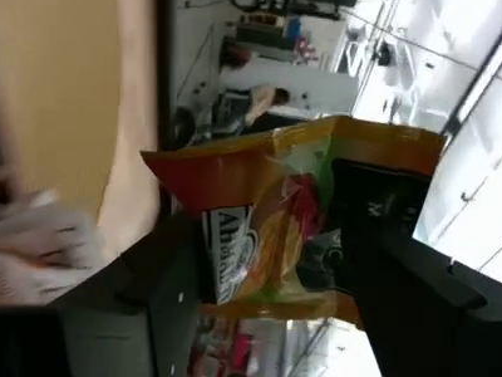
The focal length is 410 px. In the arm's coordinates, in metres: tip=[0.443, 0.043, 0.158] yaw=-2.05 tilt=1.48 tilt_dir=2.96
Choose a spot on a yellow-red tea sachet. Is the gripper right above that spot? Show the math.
Yellow-red tea sachet: pixel (277, 220)
Where the gripper would land: (278, 225)
Offset right in the image: about 0.003 m
Offset up in the image: about 0.009 m
Image right, in the arm's axes = (cos(yaw), sin(yaw)) = (cos(-2.05), sin(-2.05)) = (-0.461, -0.887)
Image up, in the arm's axes = (-sin(yaw), cos(yaw)) = (0.887, -0.461)
Move = offset right * image right + offset up * image up = 0.003 * (-0.461, -0.887) + 0.009 * (0.887, -0.461) = (0.007, -0.007) m
New position = tip + move = (0.443, 0.043) + (0.007, -0.007) = (0.450, 0.036) m
Length of the move = sqrt(0.007^2 + (-0.007)^2) = 0.010 m
Lined up (within 0.02 m)? 0.010 < 0.02, so yes
